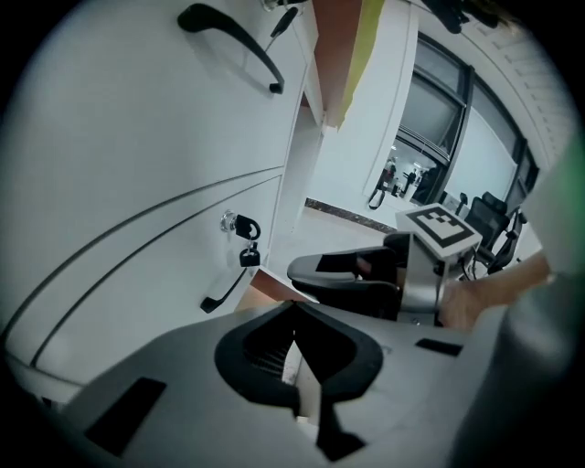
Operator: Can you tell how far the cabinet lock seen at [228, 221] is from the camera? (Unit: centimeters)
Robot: 11.2 centimeters.
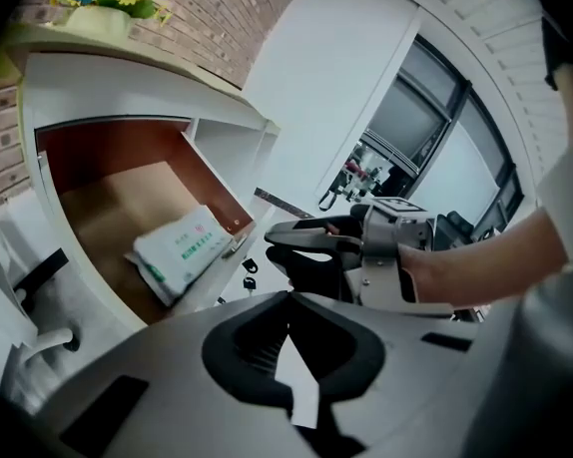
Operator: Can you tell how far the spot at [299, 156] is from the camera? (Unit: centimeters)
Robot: 127.0 centimeters.
